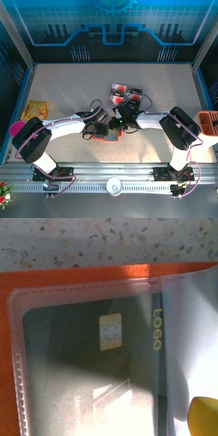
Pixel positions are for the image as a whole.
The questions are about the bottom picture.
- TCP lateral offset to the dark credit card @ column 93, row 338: Right by 0.3 cm.
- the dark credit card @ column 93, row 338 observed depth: 7.5 cm.
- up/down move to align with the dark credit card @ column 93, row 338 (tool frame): Up by 3.3 cm.
